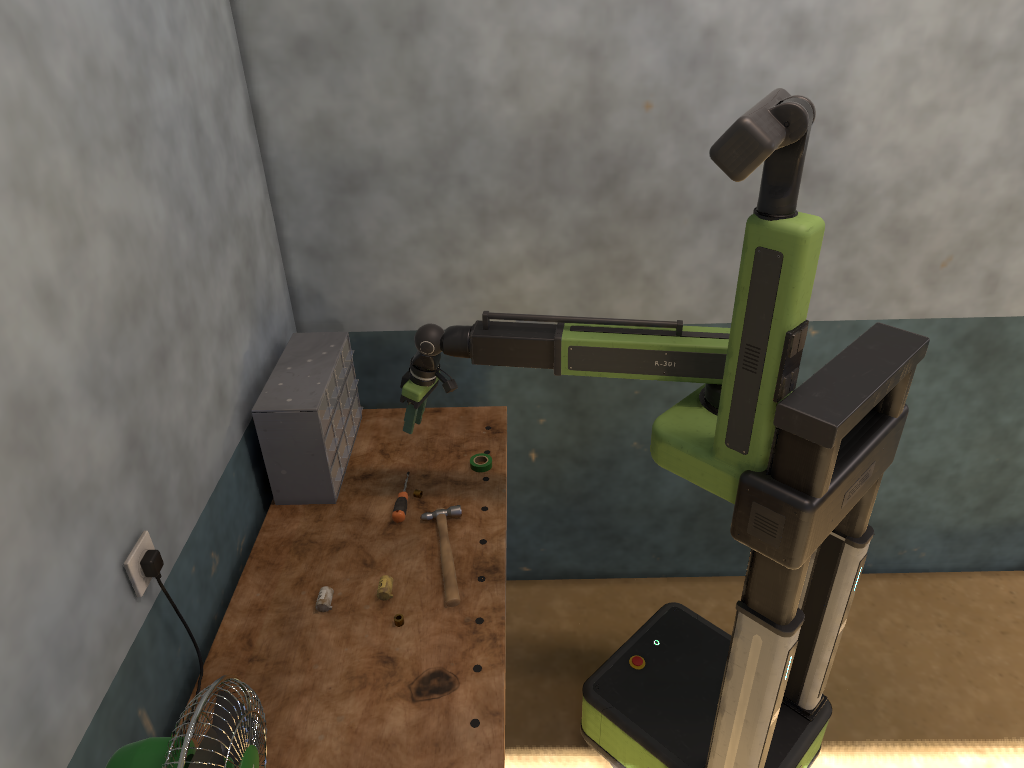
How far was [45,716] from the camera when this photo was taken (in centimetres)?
104.8

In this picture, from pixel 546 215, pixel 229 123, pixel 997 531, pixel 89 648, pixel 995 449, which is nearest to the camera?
pixel 89 648

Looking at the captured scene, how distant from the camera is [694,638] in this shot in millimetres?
2263

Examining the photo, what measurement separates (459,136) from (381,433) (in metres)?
0.88

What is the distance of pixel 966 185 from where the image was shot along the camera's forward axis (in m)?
2.03

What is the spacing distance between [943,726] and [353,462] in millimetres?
1995

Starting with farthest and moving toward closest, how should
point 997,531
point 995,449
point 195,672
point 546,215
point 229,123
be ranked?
point 997,531
point 995,449
point 546,215
point 229,123
point 195,672

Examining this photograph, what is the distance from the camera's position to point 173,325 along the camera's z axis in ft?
4.79

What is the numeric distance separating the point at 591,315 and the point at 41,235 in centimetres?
149.8

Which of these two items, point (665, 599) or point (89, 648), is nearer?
point (89, 648)

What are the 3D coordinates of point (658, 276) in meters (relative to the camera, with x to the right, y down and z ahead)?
(0.435, -0.319, 2.173)

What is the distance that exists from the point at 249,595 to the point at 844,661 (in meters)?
1.97

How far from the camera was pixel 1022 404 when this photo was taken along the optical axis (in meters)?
2.42

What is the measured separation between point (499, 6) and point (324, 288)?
92.1 cm

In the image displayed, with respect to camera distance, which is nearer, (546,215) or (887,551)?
(546,215)

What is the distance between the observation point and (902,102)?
1.92 meters

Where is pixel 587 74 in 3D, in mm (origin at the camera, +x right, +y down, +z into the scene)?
(194, -794, 1878)

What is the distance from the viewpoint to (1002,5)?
1796mm

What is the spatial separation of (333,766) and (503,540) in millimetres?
638

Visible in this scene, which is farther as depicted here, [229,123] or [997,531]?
[997,531]

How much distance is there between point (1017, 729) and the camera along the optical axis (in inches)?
89.37

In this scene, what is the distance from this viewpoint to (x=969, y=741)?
7.352 feet

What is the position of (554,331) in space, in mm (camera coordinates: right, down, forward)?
(92, -114, 1592)
